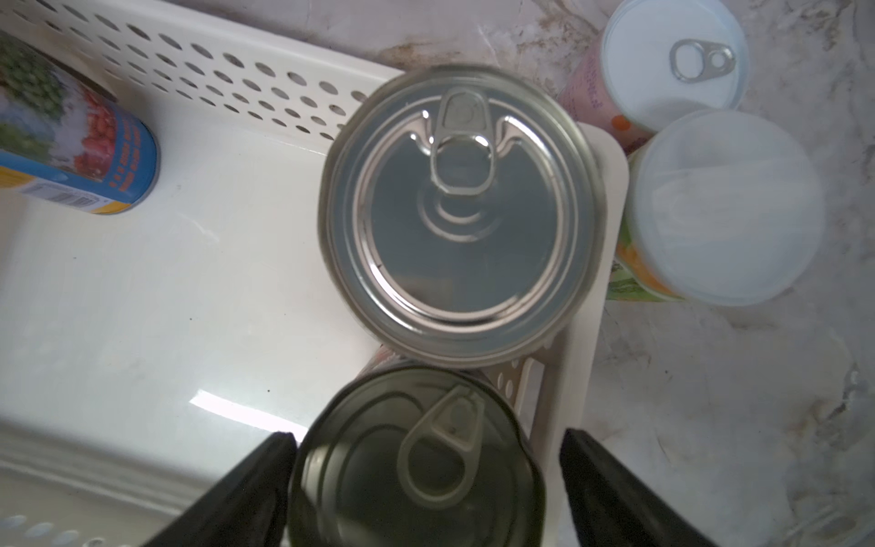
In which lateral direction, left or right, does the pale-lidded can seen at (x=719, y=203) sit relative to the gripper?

Right, I think.

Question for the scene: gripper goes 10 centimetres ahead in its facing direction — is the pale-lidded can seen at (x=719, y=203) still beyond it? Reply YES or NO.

NO

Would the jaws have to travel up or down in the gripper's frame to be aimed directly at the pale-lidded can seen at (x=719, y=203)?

The gripper should go up.

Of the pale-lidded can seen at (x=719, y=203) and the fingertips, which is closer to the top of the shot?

The pale-lidded can seen at (x=719, y=203) is closer to the top edge than the fingertips.

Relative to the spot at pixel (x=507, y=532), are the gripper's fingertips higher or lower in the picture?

In the picture, the gripper's fingertips appear higher than the spot at pixel (x=507, y=532).

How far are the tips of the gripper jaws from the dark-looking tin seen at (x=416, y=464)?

Estimated at 0.9 centimetres.

